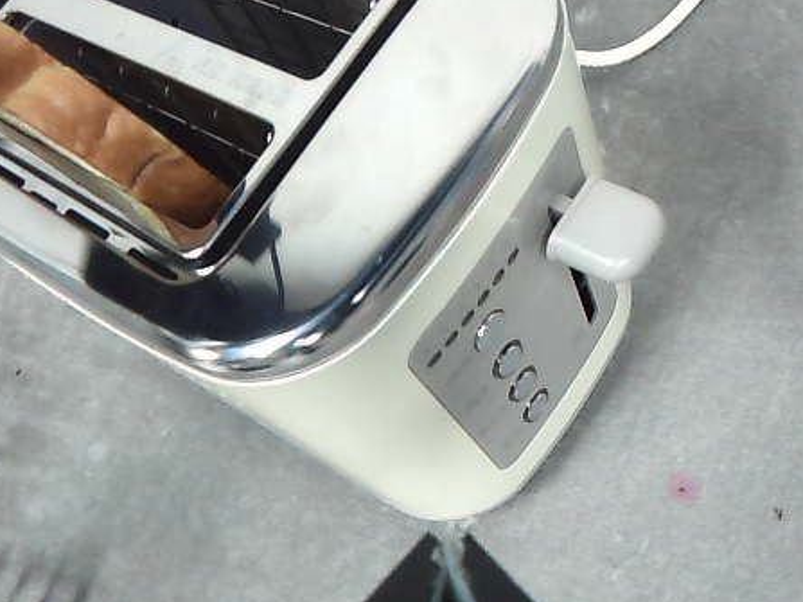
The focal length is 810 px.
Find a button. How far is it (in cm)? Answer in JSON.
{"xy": [604, 230], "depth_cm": 23.9}
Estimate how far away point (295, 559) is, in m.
0.377
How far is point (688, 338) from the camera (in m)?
0.358
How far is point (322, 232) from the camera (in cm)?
20.4
